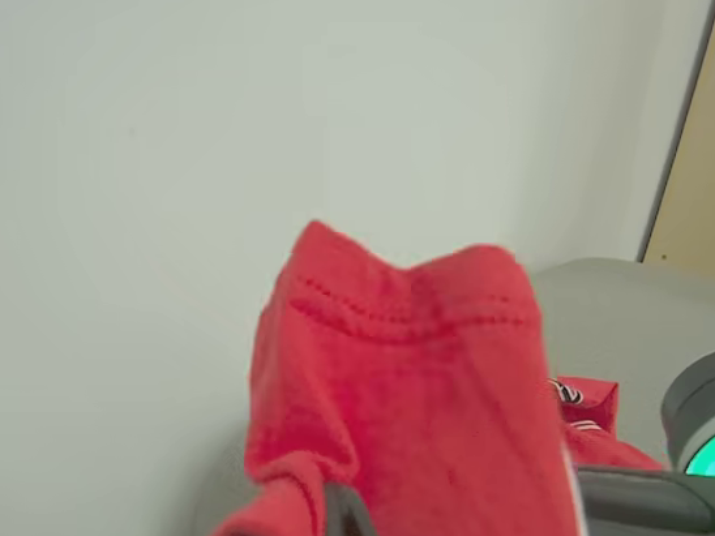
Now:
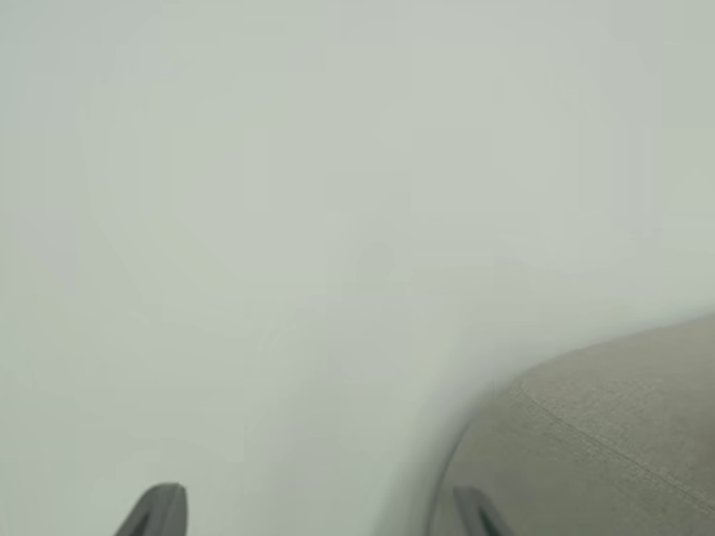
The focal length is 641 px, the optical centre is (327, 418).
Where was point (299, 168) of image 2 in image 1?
out of view
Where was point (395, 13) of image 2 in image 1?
[20, 162]
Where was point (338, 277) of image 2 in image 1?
[22, 395]
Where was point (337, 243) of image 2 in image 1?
[13, 367]
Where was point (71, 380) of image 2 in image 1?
out of view
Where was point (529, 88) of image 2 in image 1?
[174, 200]
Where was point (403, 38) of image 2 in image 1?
[35, 181]
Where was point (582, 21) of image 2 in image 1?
[211, 138]
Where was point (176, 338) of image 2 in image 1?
out of view
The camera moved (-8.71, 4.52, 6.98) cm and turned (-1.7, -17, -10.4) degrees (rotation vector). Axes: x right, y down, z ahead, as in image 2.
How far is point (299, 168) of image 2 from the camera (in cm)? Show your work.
In image 1: out of view, so can't triangulate
Estimated depth ~ 43.4 cm
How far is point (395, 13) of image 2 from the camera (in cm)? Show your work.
In image 1: (20, 162)
Lens distortion: too large to triangulate
Estimated depth ~ 41.1 cm
